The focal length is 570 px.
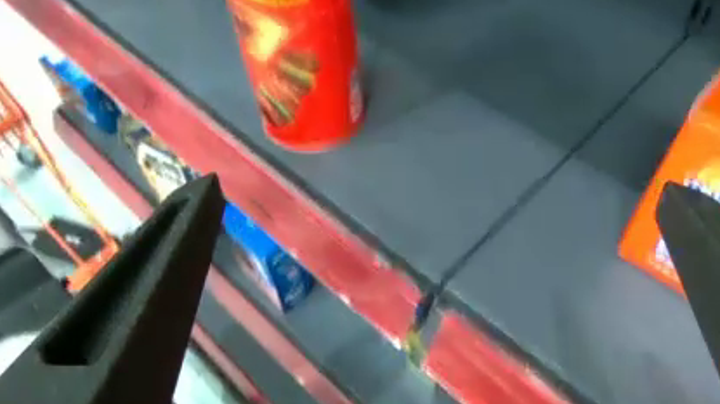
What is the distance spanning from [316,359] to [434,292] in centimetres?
43.0

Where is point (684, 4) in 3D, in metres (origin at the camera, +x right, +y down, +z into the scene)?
(0.236, -0.144, 0.397)

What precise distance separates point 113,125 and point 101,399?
919 millimetres

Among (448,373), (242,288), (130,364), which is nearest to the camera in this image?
(130,364)

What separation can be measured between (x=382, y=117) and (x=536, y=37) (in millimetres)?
137

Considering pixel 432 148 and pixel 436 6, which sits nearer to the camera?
pixel 432 148

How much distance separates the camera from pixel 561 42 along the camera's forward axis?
404mm

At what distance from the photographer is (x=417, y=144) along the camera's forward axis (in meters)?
0.357

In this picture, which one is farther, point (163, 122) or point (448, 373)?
point (163, 122)

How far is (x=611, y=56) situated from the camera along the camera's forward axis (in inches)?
15.28

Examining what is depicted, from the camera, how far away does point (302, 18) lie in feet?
0.967

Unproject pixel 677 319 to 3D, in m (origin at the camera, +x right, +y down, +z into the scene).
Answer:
(0.158, 0.059, 0.269)

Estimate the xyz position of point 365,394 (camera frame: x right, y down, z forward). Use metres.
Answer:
(0.007, 0.225, 0.658)

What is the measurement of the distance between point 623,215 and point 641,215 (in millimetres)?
40

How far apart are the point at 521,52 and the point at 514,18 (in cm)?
4.2

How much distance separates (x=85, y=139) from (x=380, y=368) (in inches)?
23.28

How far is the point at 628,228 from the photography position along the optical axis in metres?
0.281

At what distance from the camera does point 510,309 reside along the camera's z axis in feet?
0.925

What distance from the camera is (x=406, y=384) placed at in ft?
2.158

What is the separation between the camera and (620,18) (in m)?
0.412

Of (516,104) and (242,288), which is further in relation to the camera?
(242,288)

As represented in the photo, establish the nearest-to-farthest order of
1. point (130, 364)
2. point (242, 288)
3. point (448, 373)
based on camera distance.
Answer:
1. point (130, 364)
2. point (448, 373)
3. point (242, 288)

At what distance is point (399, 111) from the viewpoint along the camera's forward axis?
377mm
